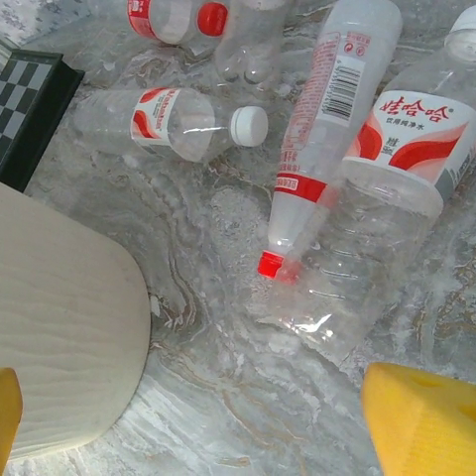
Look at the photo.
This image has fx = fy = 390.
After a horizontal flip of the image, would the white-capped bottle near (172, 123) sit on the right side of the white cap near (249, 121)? yes
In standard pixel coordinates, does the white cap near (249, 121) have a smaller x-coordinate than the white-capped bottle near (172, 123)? no
